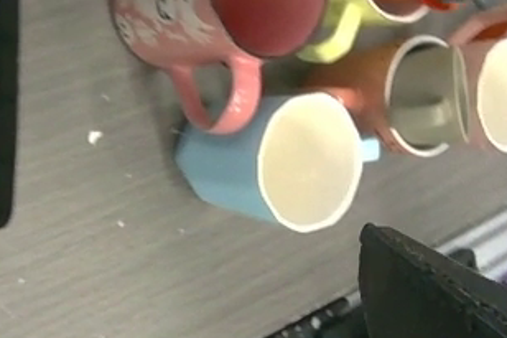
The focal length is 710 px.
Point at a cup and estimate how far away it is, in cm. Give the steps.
Pixel: (404, 98)
Edges: (376, 47), (403, 154)
Size in pixels = sqrt((403 - 376)^2 + (154 - 47)^2) = 110 px
Real size: about 7.4 cm
Depth = focal length * real size / size in pixels = 710 * 7.4 / 110 = 47.8 cm
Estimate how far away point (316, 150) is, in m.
0.443
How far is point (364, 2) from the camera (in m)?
0.447
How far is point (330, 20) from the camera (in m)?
0.460
